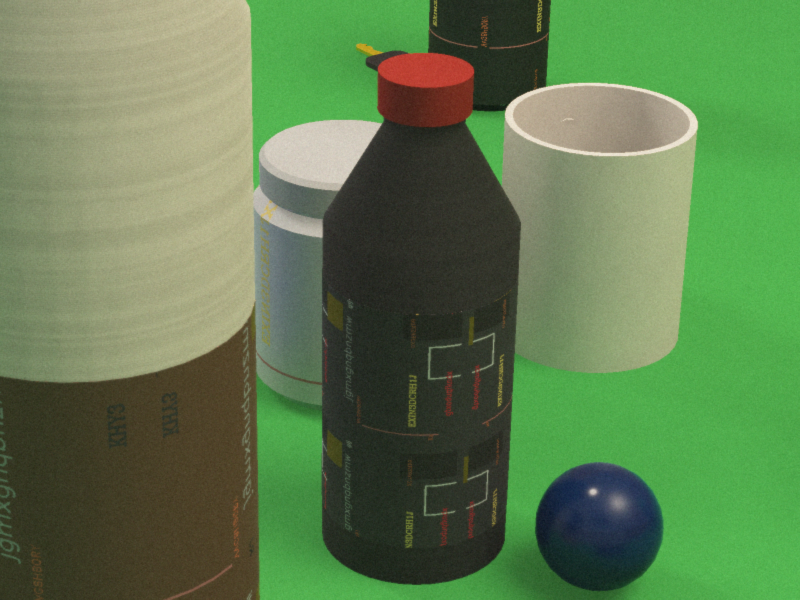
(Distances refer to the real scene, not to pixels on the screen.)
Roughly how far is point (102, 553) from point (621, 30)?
0.725 m

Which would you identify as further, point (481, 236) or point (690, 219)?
point (690, 219)

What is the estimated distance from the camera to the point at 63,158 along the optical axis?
18.42 inches

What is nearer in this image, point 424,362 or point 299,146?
point 424,362

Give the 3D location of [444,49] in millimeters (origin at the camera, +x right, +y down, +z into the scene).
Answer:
(23, -129, 1054)

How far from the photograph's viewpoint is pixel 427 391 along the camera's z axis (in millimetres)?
655

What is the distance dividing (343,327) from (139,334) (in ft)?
0.555

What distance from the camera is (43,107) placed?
0.462 metres

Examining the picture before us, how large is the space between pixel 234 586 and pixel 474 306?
0.456 ft

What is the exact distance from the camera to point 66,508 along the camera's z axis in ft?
1.677

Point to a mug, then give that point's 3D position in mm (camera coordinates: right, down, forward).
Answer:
[599,223], at (77, -30, 790)

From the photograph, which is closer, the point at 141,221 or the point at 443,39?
the point at 141,221

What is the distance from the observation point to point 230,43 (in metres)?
0.483

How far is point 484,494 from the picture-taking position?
684 mm

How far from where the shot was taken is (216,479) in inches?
20.79

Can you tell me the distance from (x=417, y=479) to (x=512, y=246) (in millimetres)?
84

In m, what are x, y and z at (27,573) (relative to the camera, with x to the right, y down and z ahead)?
(-0.095, 0.070, 0.522)

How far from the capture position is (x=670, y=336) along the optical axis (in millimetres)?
833

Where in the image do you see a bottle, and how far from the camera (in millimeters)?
[418, 338], 646 millimeters
